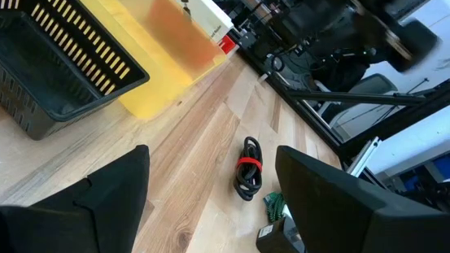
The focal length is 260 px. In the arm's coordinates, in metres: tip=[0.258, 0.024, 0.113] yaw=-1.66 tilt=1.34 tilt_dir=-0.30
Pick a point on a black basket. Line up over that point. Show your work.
Black basket: pixel (16, 28)
Going straight down, the gripper lands: below the picture
Gap right in the picture ≈ -0.134 m
Gap up in the picture ≈ 0.180 m
Picture right, in the arm's axes = (cos(yaw), sin(yaw)) = (cos(-1.66), sin(-1.66)) = (-0.089, -0.996)
Picture up, in the arm's axes = (-sin(yaw), cos(yaw)) = (0.996, -0.089)
Move = gap right × picture right + gap up × picture up = -0.134 × (-0.089, -0.996) + 0.180 × (0.996, -0.089) = (0.191, 0.117) m
New position = tip + move = (0.258, 0.024) + (0.191, 0.117) = (0.449, 0.141) m
Distance to move = √(0.191² + 0.117²) = 0.224 m
Lined up before the move (within 0.02 m)? 0.224 ≥ 0.02, so no
